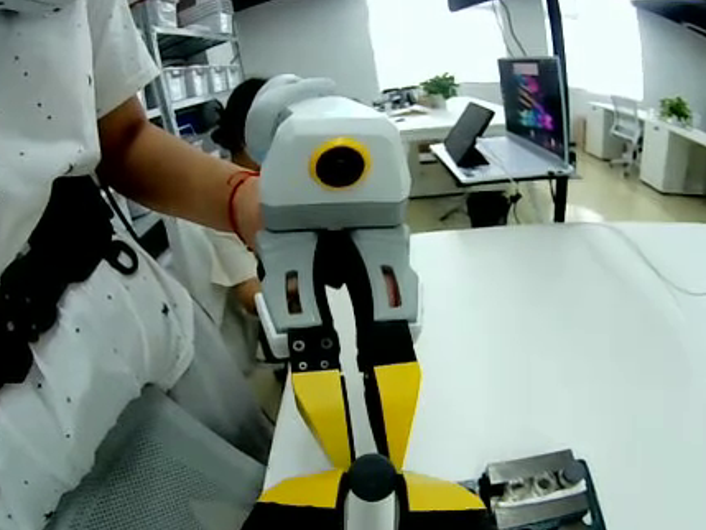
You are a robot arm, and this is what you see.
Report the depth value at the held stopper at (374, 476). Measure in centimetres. I'd say 10.9cm.
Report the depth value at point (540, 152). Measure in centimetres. I'd say 71.1cm.
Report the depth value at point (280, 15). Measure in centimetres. I'd say 344.0cm.
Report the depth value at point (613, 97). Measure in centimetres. I'd say 273.7cm.
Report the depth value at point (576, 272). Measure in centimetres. I'd say 49.9cm.
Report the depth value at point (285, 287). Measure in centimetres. I'd say 16.5cm.
